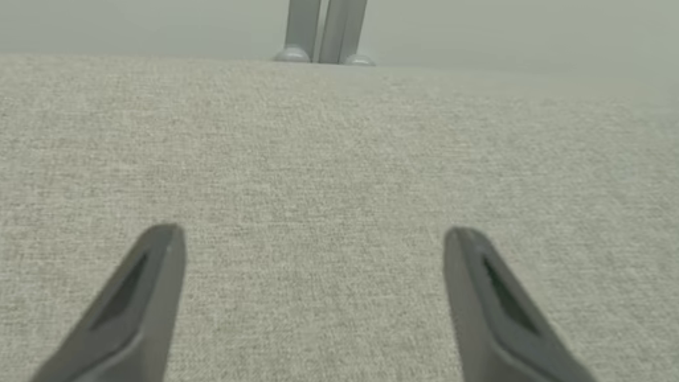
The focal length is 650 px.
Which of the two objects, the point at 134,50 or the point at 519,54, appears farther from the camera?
the point at 519,54

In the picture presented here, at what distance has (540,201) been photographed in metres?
0.27

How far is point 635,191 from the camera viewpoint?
287mm

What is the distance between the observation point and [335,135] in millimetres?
287

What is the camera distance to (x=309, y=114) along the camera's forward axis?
0.986ft

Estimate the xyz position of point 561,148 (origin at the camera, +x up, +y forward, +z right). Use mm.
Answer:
(20, 310, 103)

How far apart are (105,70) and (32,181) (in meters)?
0.10

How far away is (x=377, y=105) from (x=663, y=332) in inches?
6.52

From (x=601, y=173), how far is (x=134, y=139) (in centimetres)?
20.3

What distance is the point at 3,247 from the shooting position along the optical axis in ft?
0.64

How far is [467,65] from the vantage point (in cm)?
71.7

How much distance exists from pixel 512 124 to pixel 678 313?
0.13m

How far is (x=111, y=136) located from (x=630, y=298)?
0.664 feet

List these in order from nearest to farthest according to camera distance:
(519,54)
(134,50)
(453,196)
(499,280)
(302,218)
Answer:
(499,280) < (302,218) < (453,196) < (134,50) < (519,54)

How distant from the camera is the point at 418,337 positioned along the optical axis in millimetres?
194

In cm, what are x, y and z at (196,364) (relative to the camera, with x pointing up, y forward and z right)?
(-4.7, 17.3, -3.9)

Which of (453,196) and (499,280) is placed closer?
(499,280)

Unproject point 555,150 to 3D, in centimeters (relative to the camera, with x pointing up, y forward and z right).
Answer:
(1.9, 30.7, 9.9)

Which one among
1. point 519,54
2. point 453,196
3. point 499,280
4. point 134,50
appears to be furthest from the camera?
point 519,54

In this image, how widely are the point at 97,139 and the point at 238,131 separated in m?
0.06

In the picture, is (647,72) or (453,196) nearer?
(453,196)

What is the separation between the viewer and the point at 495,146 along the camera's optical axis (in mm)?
302

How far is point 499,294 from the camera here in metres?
0.09
